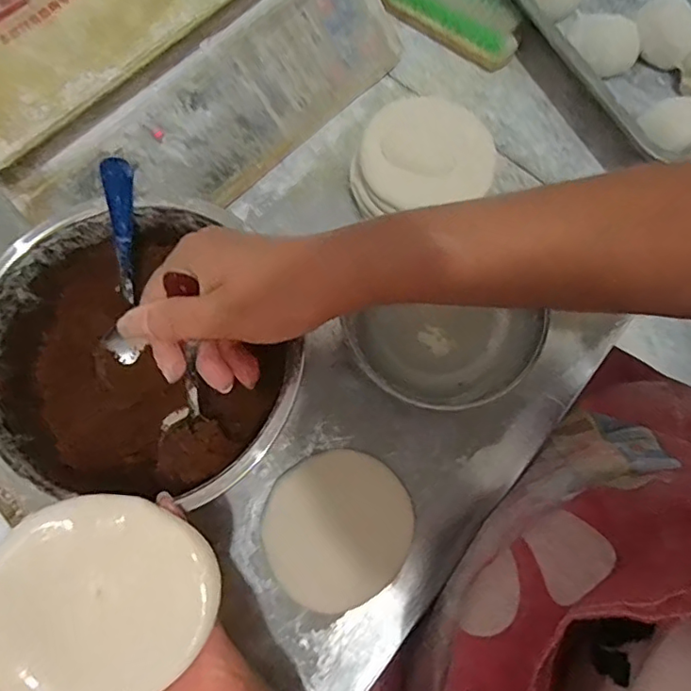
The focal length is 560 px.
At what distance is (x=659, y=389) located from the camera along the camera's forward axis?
0.482m

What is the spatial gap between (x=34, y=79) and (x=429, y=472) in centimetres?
39.7

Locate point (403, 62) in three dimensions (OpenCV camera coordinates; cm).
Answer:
(5.4, -25.9, 50.2)

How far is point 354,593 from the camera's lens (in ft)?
1.333

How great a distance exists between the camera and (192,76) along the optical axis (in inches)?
16.35

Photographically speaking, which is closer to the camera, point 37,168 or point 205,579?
point 205,579

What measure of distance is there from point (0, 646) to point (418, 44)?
0.526m

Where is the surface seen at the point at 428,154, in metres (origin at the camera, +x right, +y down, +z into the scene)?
(0.063, -0.145, 0.416)

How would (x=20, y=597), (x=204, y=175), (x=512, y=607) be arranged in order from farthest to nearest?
(x=204, y=175) → (x=512, y=607) → (x=20, y=597)

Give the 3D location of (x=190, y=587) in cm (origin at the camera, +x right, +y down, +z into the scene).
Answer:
(-7.7, 12.1, 29.1)

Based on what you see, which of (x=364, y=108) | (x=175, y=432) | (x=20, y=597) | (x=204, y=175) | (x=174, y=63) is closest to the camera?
(x=20, y=597)

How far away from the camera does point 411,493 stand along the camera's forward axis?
42.1 cm

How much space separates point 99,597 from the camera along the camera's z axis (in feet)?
0.939

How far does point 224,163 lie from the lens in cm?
45.2

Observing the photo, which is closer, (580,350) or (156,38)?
(156,38)

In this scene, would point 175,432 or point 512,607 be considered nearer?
point 512,607

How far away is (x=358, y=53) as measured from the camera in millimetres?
470

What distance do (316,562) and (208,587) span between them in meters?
0.127

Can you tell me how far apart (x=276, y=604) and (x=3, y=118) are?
38.6 centimetres

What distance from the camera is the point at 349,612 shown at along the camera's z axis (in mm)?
407

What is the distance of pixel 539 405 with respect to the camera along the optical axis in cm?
43.9

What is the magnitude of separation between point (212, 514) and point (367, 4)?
16.81 inches

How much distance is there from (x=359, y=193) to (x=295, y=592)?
0.300 m
